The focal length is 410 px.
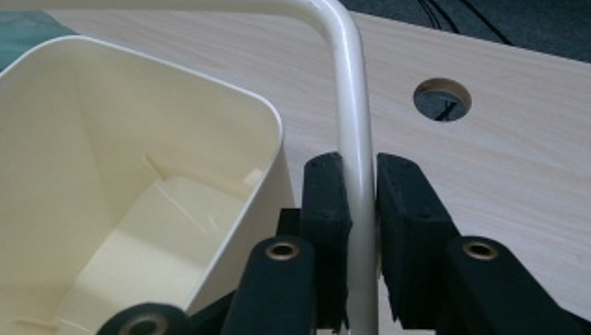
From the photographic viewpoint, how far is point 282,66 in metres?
0.391

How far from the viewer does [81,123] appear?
0.258 m

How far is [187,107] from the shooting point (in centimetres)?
22.6

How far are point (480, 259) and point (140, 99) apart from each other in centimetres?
22.1

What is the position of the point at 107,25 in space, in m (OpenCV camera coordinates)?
(-0.207, -0.158, 0.457)

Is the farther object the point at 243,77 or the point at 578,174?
the point at 243,77

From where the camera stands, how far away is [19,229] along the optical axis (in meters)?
0.248

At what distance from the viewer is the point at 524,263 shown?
267 millimetres

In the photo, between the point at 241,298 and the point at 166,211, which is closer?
the point at 241,298

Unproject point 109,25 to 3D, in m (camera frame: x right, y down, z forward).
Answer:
(-0.205, -0.158, 0.457)

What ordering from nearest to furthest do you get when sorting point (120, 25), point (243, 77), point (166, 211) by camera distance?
point (166, 211) < point (243, 77) < point (120, 25)

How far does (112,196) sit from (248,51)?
19.3 centimetres

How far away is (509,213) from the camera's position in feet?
0.940

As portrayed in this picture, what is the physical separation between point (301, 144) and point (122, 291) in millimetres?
172

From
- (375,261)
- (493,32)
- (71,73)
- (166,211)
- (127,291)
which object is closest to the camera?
(375,261)

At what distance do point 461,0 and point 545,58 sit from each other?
1120 millimetres

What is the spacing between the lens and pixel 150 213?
0.321m

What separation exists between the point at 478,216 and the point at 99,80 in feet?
0.869

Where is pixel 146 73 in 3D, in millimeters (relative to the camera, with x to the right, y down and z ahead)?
(-77, -49, 216)

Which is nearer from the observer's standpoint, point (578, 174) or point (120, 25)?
point (578, 174)

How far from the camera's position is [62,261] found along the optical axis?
0.284 meters

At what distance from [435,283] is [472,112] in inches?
11.75

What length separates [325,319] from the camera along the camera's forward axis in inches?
3.05
